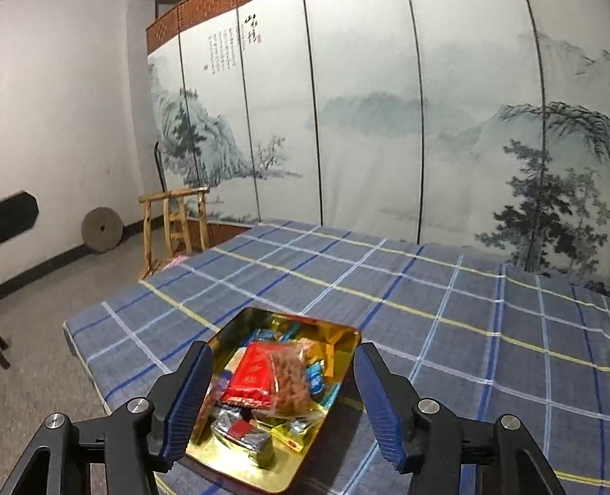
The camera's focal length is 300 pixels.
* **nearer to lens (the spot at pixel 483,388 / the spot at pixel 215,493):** the spot at pixel 215,493
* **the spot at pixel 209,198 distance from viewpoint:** 2.037 metres
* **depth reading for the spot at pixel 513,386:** 0.299 metres
